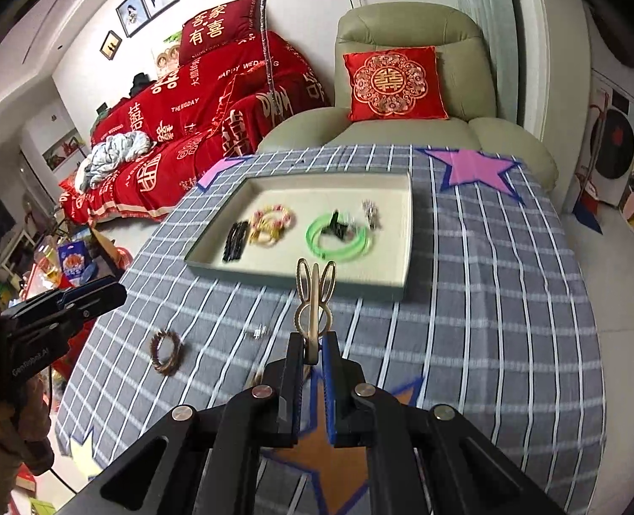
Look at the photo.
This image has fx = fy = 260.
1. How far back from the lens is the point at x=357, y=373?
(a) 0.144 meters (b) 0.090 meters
b
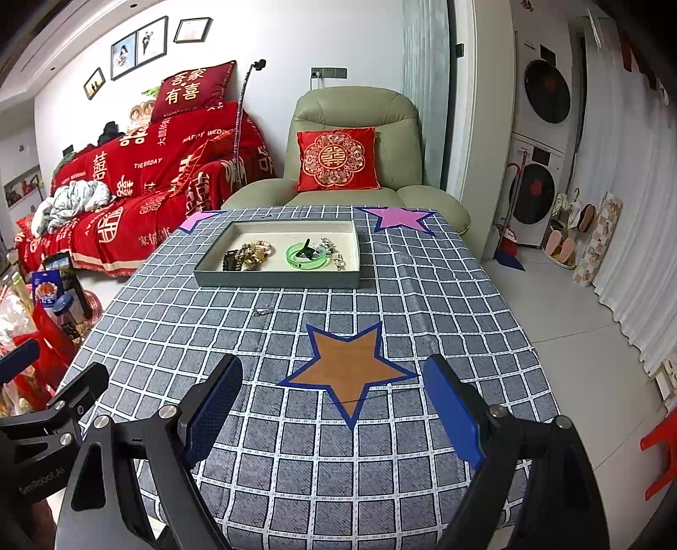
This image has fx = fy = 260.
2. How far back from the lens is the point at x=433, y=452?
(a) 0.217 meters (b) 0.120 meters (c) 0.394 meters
a
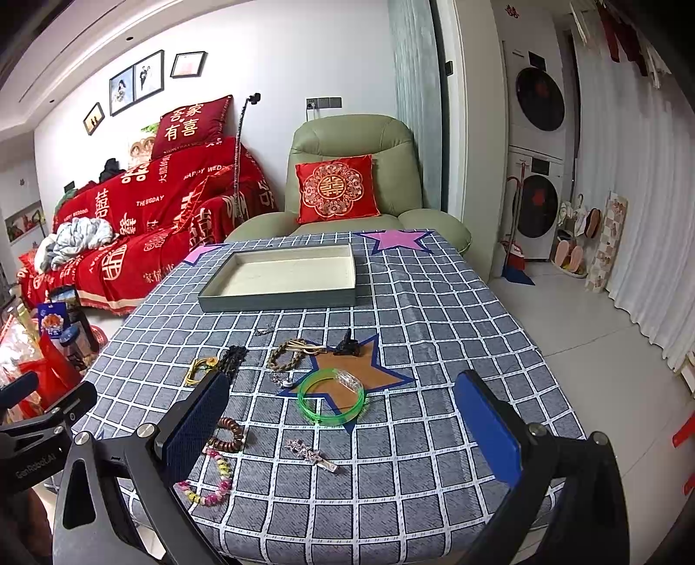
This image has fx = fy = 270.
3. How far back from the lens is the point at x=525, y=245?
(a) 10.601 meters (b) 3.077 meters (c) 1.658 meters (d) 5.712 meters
c
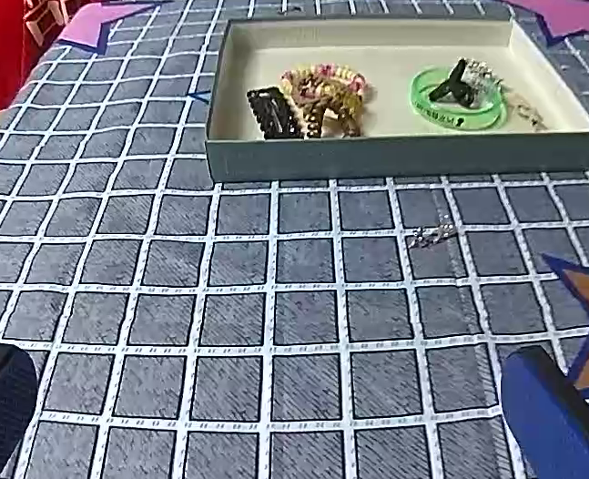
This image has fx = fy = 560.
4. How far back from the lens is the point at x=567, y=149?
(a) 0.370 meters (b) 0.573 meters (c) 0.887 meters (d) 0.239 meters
a
